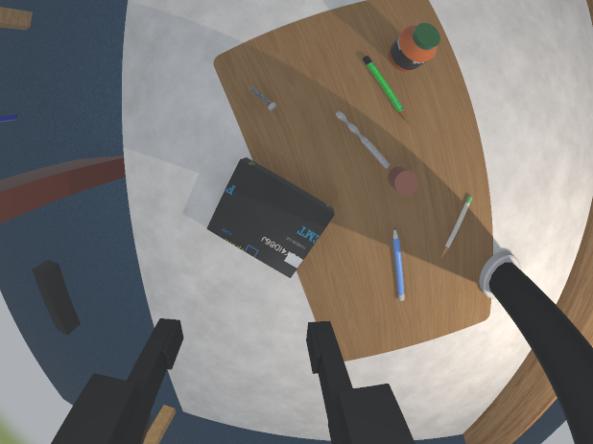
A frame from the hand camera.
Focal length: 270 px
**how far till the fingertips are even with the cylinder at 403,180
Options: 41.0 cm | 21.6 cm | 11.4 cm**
21.6 cm

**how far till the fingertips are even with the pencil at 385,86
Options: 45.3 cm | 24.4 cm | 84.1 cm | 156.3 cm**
24.4 cm

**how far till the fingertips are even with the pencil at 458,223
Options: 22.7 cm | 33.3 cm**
22.7 cm

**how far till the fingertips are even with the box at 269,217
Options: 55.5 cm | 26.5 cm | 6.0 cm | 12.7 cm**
26.5 cm

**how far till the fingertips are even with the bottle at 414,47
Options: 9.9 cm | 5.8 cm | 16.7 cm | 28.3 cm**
16.7 cm

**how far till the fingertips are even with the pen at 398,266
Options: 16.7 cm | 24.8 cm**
24.8 cm

